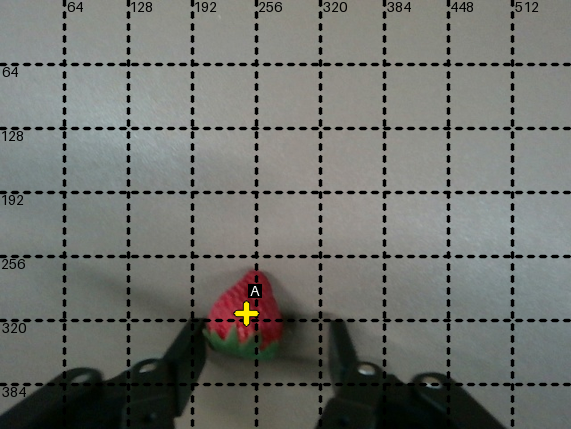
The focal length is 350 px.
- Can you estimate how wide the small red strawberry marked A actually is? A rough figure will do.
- 3 centimetres
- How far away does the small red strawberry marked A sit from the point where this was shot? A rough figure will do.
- 13 centimetres
